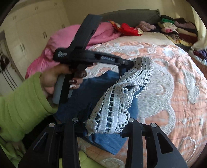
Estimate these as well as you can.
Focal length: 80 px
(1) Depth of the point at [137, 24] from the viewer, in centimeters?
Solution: 131.2 centimeters from the camera.
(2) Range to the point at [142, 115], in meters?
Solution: Close to 0.163 meters.
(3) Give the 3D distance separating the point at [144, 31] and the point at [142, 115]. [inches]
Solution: 64.9 inches
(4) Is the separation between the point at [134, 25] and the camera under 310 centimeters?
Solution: Yes
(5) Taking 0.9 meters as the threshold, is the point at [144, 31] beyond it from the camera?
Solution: Yes
